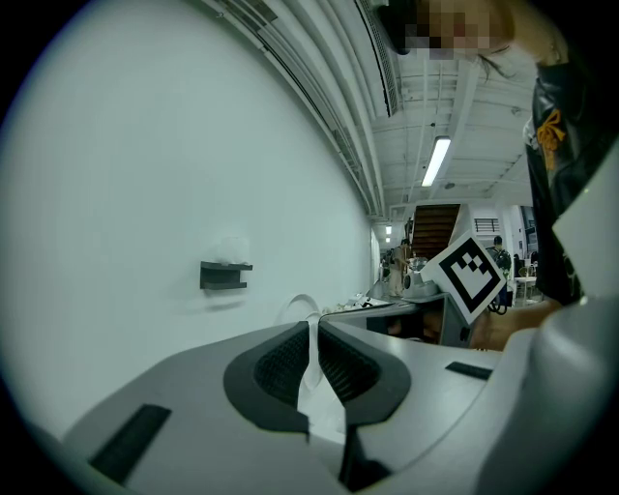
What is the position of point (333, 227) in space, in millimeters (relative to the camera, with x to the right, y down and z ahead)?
(235, -233, 1594)

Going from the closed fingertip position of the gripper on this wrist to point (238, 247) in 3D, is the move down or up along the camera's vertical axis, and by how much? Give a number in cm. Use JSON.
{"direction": "up", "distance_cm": 5.6}

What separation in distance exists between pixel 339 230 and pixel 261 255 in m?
1.263

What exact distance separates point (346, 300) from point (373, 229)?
131.72 inches

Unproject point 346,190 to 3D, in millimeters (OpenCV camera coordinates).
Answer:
(538, -899, 2148)

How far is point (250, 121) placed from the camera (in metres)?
0.602

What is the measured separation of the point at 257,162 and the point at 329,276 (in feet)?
3.901

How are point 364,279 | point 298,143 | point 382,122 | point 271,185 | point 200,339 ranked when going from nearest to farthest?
point 200,339 < point 271,185 < point 298,143 < point 382,122 < point 364,279

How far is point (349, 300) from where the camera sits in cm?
177.8

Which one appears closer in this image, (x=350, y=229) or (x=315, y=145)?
(x=315, y=145)

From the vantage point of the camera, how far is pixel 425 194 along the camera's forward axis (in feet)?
9.695

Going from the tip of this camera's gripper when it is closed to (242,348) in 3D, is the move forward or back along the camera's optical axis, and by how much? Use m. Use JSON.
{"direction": "back", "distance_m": 0.045}

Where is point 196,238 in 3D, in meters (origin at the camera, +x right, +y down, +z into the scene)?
(-0.408, -0.037, 0.441)

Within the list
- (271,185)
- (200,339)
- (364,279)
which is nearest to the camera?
(200,339)

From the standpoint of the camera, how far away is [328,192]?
1.505m

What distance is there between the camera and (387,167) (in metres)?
2.343

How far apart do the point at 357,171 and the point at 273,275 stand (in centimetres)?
220.5

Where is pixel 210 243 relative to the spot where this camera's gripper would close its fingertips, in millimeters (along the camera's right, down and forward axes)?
(-390, -75, 377)

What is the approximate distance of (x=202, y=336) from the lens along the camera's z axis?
427mm

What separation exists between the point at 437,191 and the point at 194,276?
4275 mm

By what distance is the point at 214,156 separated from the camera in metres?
0.470

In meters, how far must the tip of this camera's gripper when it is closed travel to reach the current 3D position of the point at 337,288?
1.658

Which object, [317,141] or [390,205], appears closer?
[317,141]

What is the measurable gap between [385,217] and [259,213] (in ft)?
13.731

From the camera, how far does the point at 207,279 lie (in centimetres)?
46.9

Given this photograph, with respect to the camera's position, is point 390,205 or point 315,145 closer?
point 315,145

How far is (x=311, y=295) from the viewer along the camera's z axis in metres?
1.154
